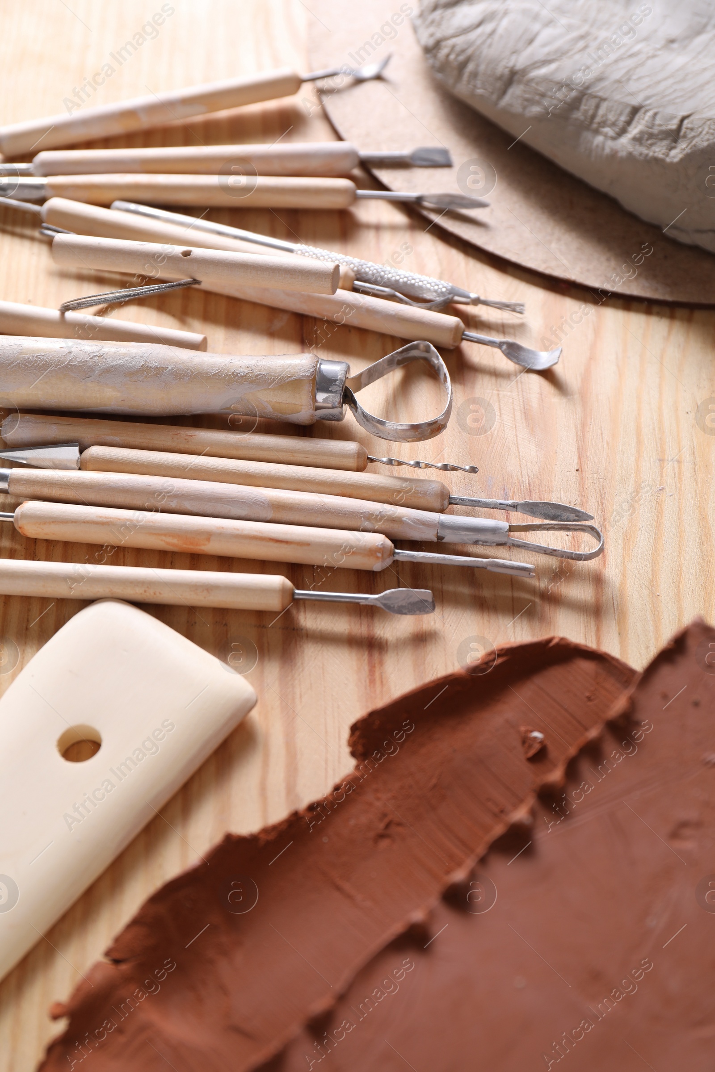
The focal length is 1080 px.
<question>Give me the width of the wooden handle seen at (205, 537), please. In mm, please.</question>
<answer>9 mm</answer>
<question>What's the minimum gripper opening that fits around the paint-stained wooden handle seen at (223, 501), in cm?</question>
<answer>0.9 cm</answer>
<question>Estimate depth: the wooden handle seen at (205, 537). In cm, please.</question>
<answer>28.3 cm</answer>
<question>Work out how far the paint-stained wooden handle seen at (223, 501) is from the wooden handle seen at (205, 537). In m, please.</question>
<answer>0.011 m</answer>
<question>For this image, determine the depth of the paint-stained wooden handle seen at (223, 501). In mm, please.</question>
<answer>287 mm</answer>
